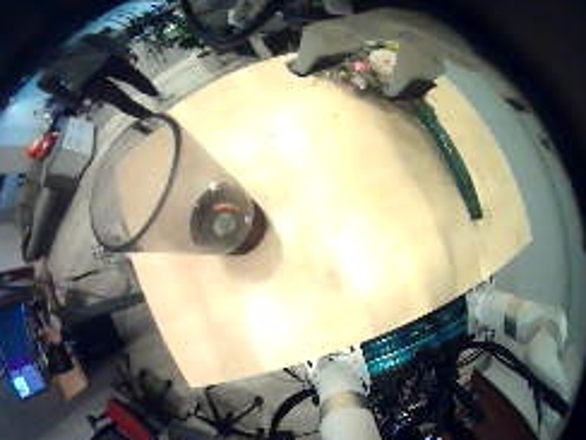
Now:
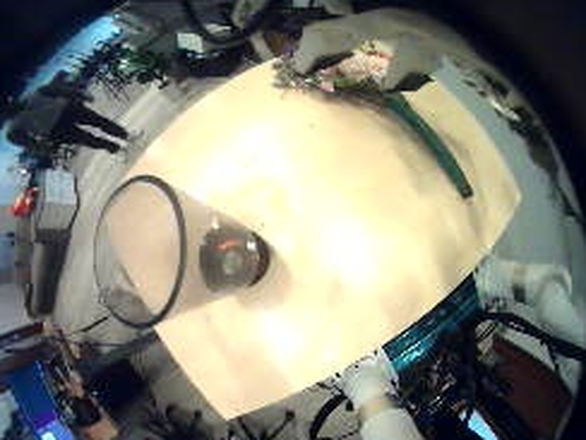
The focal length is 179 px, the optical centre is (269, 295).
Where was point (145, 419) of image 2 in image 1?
[117, 380]
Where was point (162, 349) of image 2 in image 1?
[145, 312]
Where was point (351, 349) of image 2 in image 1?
[328, 340]
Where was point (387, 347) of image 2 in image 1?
[365, 347]
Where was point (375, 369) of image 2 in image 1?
[349, 366]
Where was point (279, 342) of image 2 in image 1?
[258, 318]
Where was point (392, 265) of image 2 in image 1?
[386, 265]
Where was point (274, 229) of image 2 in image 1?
[276, 206]
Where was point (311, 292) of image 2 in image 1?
[299, 273]
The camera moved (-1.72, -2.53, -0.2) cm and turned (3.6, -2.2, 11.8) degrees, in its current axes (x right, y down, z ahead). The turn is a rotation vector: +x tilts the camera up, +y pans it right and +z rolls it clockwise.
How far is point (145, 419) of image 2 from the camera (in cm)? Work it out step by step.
Match in image 1: (117, 380)
Lens distortion: too large to triangulate
Depth by eye ≈ 153.1 cm
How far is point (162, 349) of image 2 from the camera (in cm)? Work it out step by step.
Match in image 1: (145, 312)
Lens distortion: too large to triangulate
Depth by eye ≈ 132.6 cm
